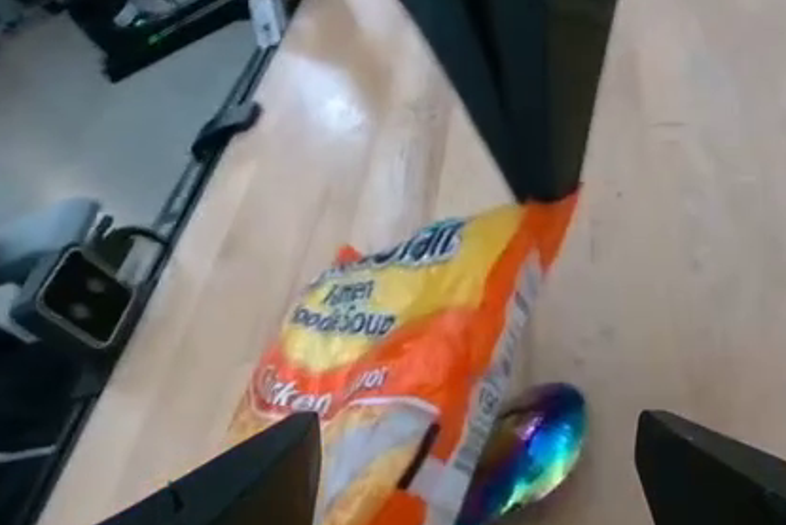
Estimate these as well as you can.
Compared with the jaws, the iridescent spoon at column 523, row 457 is off to the right.
The gripper's remaining advance to be level with the iridescent spoon at column 523, row 457 is 1.7 inches.
